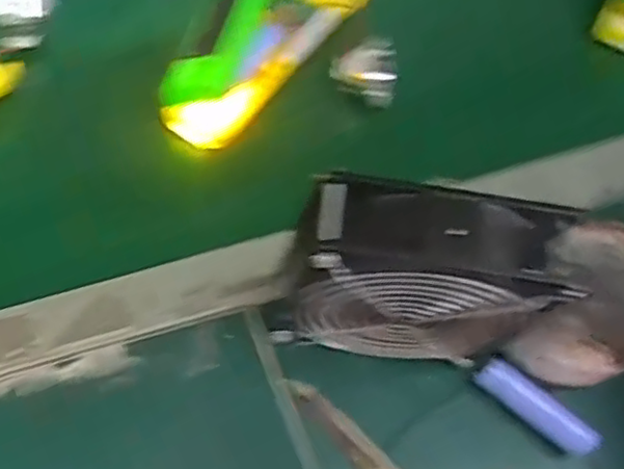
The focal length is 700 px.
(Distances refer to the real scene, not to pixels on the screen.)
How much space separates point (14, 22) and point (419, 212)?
30.3cm

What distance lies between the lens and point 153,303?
15.95 inches

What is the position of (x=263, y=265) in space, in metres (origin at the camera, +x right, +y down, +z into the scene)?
(-0.032, 0.020, 0.421)

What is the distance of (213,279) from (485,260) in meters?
0.159

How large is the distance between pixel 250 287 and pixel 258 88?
5.34 inches

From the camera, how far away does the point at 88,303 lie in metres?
0.392

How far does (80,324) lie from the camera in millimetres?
388

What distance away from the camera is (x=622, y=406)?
1.446ft

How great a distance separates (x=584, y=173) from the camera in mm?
523

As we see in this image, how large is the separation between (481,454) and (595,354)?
87 millimetres

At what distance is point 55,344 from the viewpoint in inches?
14.98

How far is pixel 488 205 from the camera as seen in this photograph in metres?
0.336

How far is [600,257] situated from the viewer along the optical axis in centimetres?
44.2

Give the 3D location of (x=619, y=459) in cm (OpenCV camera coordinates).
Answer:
(17.4, 13.5, 44.5)

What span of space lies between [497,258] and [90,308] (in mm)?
217

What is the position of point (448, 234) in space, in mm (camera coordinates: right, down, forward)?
(54, 3, 324)

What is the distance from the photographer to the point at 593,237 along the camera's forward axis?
0.440 m

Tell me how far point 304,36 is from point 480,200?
8.08 inches
